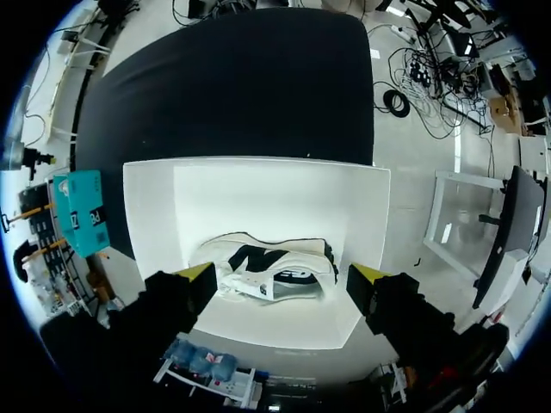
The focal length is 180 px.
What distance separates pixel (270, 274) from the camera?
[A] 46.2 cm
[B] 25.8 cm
[B] 25.8 cm
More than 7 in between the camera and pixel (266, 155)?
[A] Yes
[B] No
[A] Yes
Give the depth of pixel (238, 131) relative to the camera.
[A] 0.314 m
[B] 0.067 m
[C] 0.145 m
[A] 0.314 m
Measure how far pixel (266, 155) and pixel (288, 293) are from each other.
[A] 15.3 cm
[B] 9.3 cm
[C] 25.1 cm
[C] 25.1 cm
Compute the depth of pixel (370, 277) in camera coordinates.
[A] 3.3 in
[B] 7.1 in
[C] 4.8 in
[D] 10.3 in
[A] 3.3 in
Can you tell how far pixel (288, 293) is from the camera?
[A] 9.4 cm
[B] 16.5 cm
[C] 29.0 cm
[C] 29.0 cm
